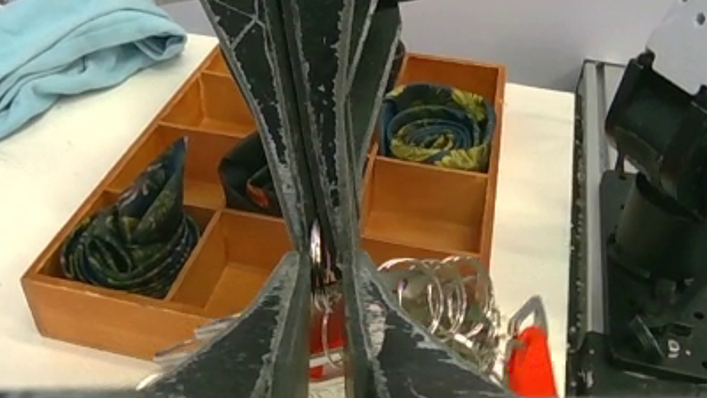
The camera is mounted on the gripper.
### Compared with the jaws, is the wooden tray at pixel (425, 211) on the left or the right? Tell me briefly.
Easy: right.

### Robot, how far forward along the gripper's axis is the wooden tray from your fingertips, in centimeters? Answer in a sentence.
That'd be 21.7 centimetres.

